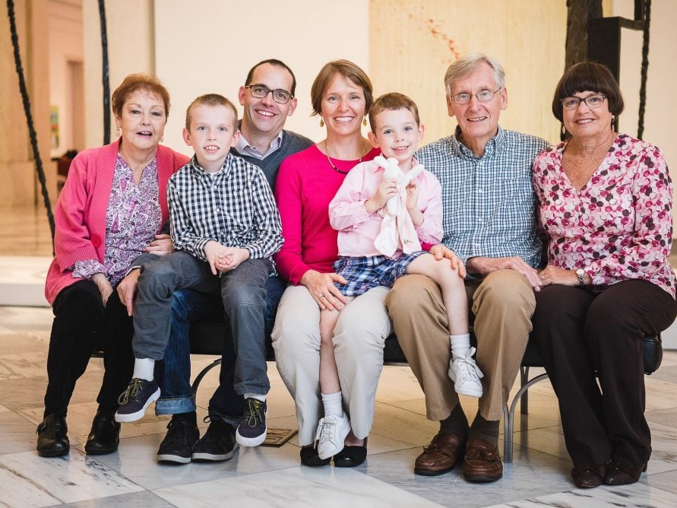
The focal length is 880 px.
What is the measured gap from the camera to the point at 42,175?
6194mm

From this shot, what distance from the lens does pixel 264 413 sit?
2904mm

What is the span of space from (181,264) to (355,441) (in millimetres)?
842

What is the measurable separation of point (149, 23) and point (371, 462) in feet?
15.7

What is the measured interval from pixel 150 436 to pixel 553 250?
164 centimetres

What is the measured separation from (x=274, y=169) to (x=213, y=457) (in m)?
1.15

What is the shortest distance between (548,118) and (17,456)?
23.6 feet

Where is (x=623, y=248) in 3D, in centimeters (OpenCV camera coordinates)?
(95, -2, 295)

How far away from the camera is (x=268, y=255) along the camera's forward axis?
10.3 feet

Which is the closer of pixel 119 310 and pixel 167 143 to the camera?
pixel 119 310

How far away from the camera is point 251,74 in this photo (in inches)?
141

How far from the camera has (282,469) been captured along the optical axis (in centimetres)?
294

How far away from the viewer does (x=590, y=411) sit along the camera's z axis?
2780mm

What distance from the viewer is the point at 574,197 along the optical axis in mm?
3008

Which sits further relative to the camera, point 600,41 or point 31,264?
point 31,264

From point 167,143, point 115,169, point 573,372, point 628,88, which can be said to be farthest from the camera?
point 628,88

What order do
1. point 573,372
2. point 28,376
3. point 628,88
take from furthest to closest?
point 628,88, point 28,376, point 573,372

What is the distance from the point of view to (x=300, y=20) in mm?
6714

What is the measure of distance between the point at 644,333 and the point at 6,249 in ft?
24.2

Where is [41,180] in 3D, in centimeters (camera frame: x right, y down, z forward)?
(-212, -52, 632)

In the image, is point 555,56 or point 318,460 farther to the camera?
point 555,56

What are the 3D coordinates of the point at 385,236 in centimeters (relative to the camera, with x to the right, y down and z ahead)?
(16, -6, 297)

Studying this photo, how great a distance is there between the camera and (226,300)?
9.54 ft
